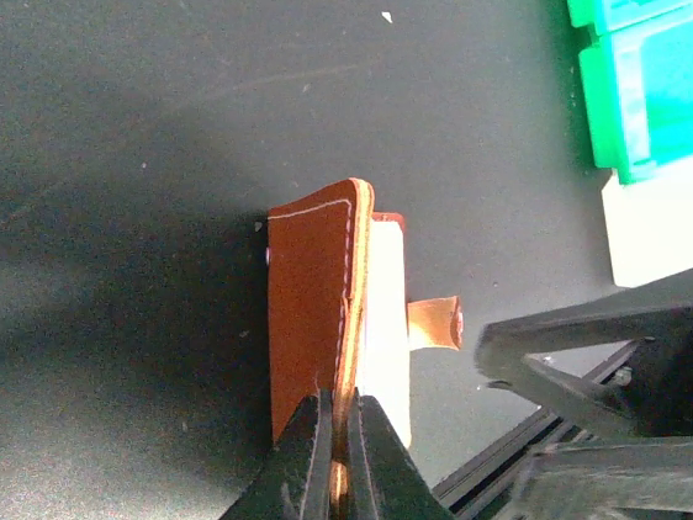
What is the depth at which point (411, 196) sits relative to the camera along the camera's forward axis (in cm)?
22.4

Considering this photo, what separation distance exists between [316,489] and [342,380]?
0.095ft

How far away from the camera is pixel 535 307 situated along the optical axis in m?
0.328

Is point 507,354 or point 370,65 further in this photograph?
point 370,65

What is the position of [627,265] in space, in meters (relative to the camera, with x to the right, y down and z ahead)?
(0.253, 0.005, 0.439)

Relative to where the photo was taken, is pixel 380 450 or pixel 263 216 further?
pixel 263 216

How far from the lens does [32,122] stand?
112mm

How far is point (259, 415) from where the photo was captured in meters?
0.161

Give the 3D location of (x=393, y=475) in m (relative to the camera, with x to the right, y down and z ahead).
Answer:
(0.006, 0.027, 0.062)

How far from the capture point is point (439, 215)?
24.1cm

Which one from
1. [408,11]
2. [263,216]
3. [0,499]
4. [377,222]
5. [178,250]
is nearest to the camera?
[0,499]

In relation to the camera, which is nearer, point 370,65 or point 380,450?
point 380,450

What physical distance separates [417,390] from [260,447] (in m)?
0.091

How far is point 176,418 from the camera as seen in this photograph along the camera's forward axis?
0.139 meters

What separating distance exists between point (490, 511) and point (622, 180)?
0.279 metres

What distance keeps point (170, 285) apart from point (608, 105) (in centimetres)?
37.5

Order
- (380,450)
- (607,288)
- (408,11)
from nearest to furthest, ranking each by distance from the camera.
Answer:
(380,450), (408,11), (607,288)

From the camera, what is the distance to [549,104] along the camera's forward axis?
0.348 meters

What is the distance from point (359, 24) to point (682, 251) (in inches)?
18.04

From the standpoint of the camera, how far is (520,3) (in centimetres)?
31.6

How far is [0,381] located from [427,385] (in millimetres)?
175

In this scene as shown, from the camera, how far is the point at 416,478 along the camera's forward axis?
0.062 metres

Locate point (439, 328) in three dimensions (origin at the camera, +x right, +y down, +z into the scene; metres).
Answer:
(0.038, 0.028, 0.199)
